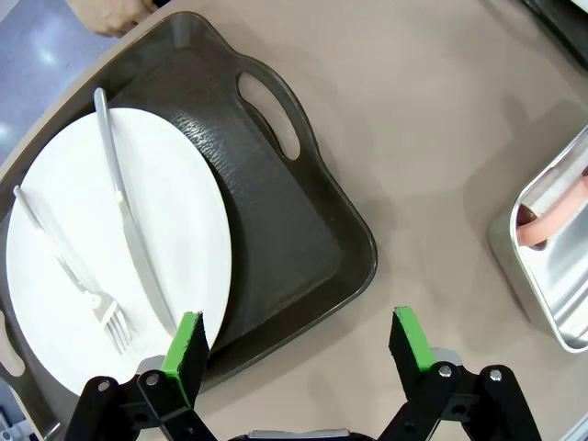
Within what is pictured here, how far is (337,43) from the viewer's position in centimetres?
25.7

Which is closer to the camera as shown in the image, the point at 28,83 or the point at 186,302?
the point at 186,302

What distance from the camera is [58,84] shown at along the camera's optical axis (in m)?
1.297

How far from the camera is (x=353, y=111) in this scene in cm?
24.9

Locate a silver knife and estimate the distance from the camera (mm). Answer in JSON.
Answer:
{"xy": [129, 238], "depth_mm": 242}

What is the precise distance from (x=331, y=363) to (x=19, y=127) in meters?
1.960

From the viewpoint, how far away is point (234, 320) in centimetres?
24.0

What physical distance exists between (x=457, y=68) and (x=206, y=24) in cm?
22.1

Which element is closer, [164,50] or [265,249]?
[265,249]

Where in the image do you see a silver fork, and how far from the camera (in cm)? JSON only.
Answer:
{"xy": [68, 266], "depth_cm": 24.6}

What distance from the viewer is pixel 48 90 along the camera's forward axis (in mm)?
1304

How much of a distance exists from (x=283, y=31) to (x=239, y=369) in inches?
11.04

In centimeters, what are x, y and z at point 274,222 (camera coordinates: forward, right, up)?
(24.1, -1.4, 0.2)

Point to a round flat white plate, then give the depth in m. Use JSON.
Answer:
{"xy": [110, 266], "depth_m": 0.245}

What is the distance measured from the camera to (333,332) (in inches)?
9.23

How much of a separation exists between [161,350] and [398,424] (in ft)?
0.698

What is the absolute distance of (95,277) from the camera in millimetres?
245

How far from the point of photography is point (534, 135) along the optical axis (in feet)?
0.750

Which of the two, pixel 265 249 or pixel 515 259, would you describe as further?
pixel 265 249

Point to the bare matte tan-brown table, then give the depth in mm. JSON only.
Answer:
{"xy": [442, 138], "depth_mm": 239}

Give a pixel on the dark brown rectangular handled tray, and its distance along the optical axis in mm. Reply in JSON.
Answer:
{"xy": [358, 247], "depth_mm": 220}

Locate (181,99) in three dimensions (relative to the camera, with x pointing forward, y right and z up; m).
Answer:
(0.263, -0.096, 0.108)
